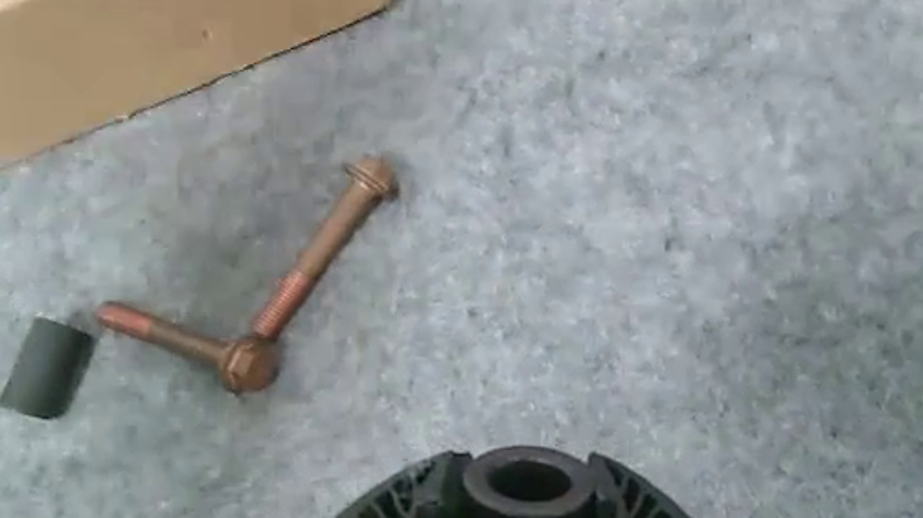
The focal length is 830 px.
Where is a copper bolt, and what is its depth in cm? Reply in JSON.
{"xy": [374, 186], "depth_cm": 29.1}
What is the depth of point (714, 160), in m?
0.285
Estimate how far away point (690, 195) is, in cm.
28.3
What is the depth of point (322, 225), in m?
0.293
